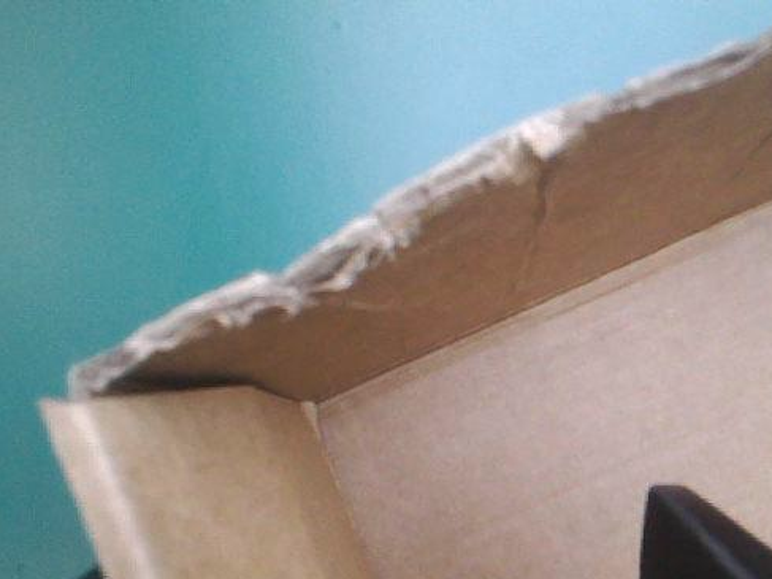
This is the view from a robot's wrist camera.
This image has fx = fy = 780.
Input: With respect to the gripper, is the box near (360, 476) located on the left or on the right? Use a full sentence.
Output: To line up with the box near (360, 476), the gripper must shift left.
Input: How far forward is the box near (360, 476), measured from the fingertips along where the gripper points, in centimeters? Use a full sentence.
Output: Depth-wise, along the approach, the box near (360, 476) lies in front of the fingers by 5.2 cm.
